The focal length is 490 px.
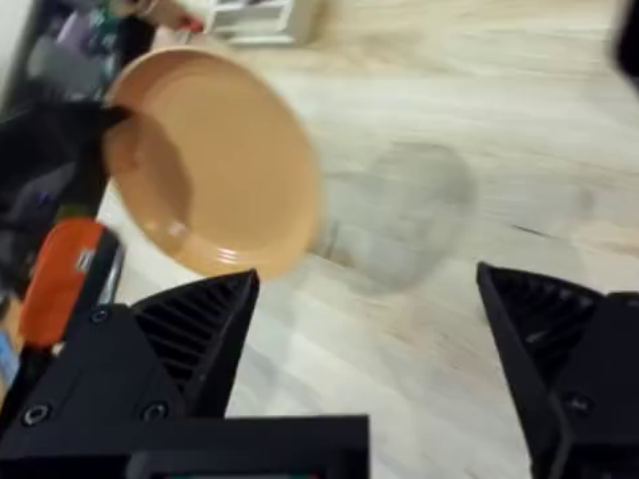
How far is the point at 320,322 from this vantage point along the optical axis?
545mm

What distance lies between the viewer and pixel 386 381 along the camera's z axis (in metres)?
0.47

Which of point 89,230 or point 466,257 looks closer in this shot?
point 466,257

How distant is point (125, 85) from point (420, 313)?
1.063 feet

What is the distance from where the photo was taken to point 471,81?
47.3cm

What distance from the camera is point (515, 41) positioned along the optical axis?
44.8 cm

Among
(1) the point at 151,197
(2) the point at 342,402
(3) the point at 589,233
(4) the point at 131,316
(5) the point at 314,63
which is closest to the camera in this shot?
(4) the point at 131,316

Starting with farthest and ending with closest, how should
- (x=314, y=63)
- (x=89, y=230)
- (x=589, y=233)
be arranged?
(x=89, y=230)
(x=314, y=63)
(x=589, y=233)

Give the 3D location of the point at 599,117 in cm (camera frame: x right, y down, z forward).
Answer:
(23.3, -10.1, 38.5)

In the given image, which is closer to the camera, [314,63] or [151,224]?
[151,224]

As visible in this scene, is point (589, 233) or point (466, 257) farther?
point (466, 257)

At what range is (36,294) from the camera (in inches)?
33.41

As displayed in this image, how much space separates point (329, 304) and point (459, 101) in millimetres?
255

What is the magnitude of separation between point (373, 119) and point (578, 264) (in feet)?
0.91

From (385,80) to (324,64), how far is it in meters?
0.11

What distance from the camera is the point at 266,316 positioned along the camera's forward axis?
604 millimetres

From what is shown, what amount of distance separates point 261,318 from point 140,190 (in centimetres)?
22.8

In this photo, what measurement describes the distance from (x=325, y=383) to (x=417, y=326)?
0.420ft

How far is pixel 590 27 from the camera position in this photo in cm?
40.4

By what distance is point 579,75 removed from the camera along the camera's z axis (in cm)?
40.3

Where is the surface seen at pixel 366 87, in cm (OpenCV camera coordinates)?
(5.6, -17.9, 56.6)

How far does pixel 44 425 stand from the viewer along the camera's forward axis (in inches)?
5.12

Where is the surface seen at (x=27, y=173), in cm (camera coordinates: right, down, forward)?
(-22.8, -5.2, 40.1)
